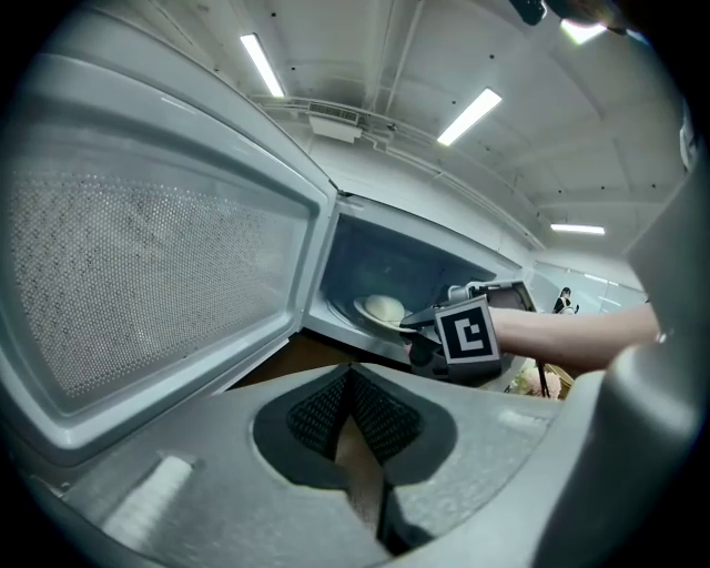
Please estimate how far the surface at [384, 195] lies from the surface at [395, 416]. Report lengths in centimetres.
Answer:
364.7 cm
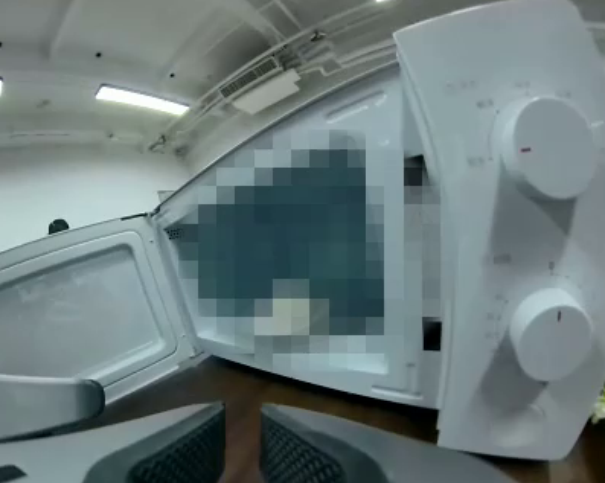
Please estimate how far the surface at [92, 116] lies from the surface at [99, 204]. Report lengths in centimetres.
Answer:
136.0 cm
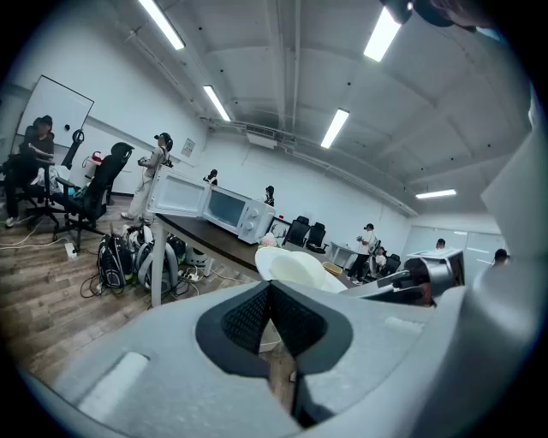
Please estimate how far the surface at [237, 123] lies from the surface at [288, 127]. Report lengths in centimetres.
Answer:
160.1 cm
